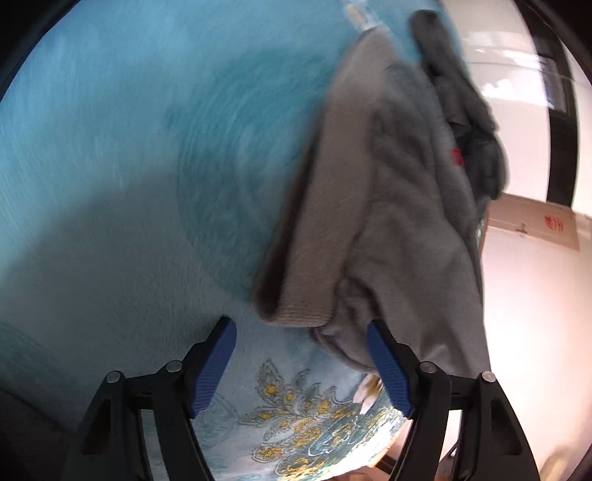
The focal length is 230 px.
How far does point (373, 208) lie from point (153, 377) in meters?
0.154

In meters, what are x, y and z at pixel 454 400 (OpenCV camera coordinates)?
(0.061, 0.056, 0.060)

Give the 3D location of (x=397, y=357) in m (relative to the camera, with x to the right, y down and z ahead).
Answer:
(0.042, 0.043, 0.084)

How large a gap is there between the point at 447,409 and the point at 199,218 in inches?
4.88

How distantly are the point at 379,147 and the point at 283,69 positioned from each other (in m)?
0.088

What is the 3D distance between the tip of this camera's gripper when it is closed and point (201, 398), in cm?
7.5

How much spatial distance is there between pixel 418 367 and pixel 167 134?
0.476 ft

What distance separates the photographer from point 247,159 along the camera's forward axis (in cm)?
10.4

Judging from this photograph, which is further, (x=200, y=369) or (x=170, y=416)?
(x=200, y=369)

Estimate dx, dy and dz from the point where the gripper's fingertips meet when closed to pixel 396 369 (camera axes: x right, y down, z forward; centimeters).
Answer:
(4.1, 1.2, -5.2)

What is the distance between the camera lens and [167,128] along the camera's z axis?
7.7 centimetres

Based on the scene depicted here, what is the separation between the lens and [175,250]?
0.091 m

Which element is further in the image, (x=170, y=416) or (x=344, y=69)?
(x=344, y=69)

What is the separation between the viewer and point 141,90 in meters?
0.063

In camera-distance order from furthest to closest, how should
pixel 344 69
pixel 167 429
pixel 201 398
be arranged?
pixel 344 69, pixel 201 398, pixel 167 429

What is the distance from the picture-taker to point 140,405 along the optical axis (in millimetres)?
57

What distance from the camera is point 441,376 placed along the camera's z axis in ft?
0.217

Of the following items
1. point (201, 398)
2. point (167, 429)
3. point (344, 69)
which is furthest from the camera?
point (344, 69)

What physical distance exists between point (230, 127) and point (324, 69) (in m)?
0.086

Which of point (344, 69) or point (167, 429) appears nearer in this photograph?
point (167, 429)

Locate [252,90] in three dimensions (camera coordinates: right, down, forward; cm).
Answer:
(-2.4, -8.8, 9.6)

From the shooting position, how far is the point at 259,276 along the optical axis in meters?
0.119

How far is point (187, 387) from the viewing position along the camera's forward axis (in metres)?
0.064

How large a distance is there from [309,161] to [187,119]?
0.240 feet

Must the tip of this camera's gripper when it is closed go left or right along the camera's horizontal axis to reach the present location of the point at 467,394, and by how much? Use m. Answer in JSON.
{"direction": "right", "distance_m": 0.068}

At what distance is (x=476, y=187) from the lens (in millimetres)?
221
